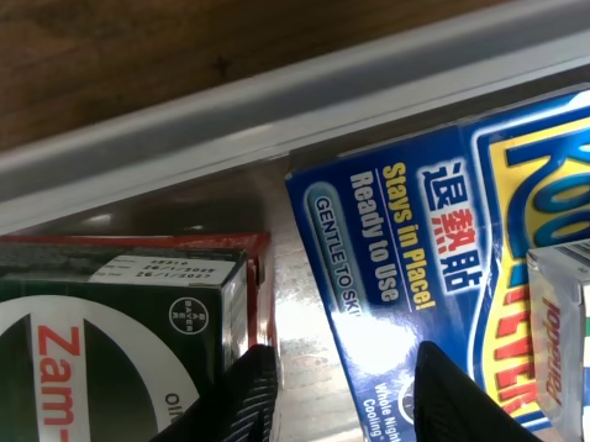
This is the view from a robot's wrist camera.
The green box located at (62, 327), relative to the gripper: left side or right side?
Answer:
Left
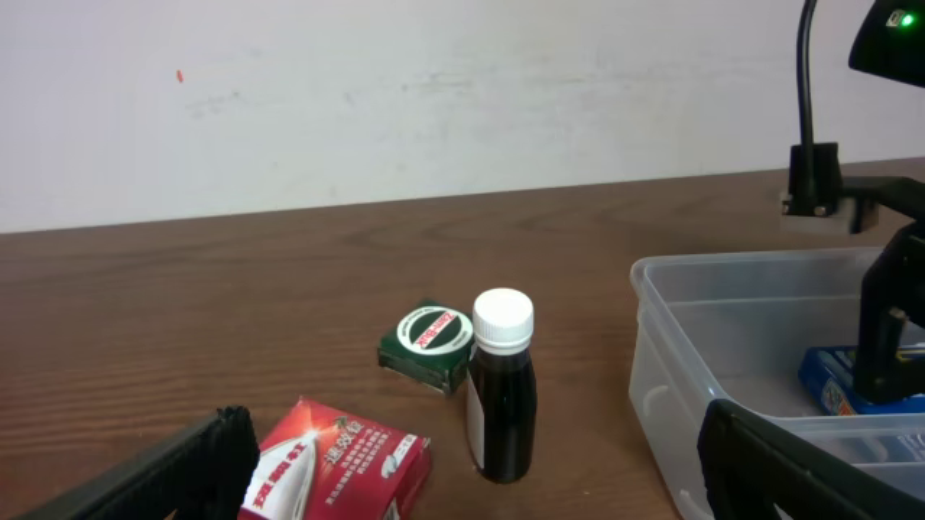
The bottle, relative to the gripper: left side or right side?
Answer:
Right
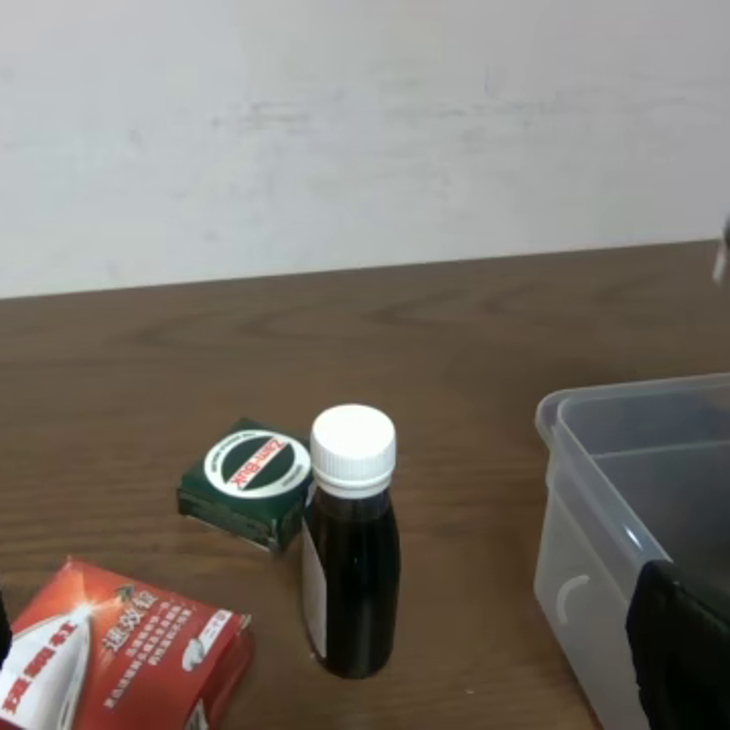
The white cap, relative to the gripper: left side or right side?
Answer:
Right
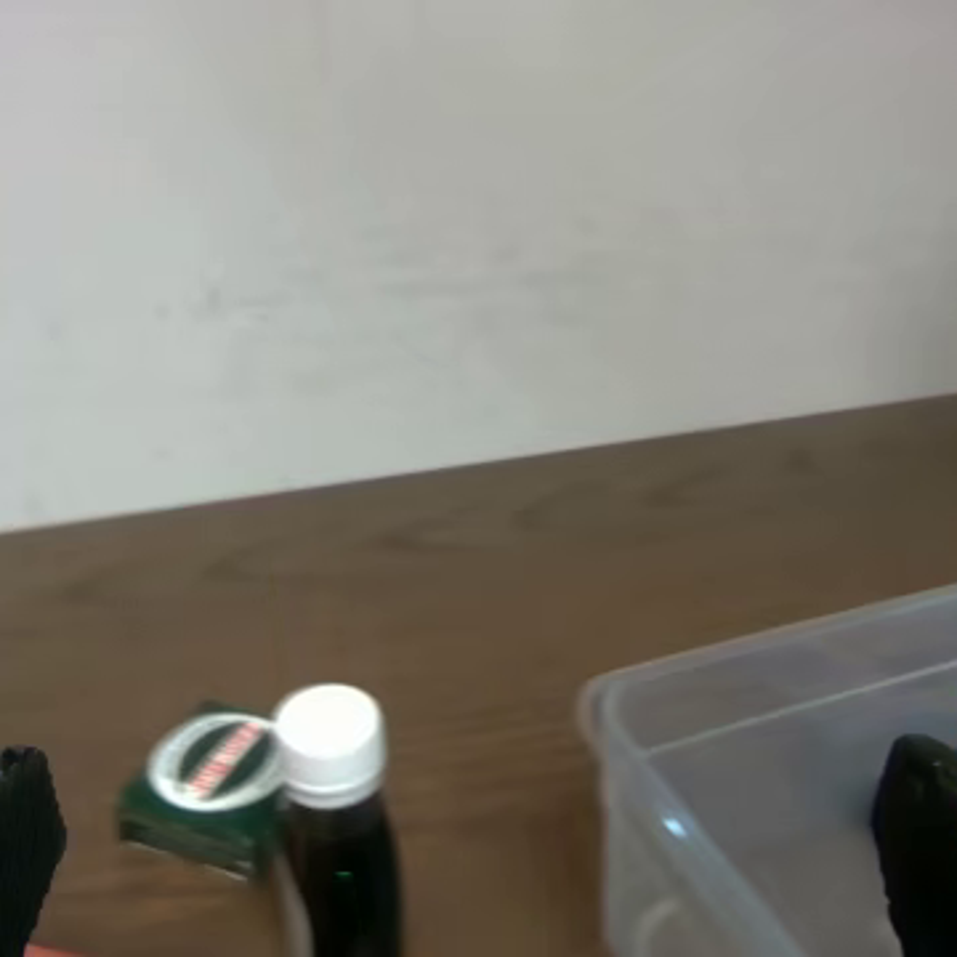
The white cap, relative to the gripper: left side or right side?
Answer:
Left
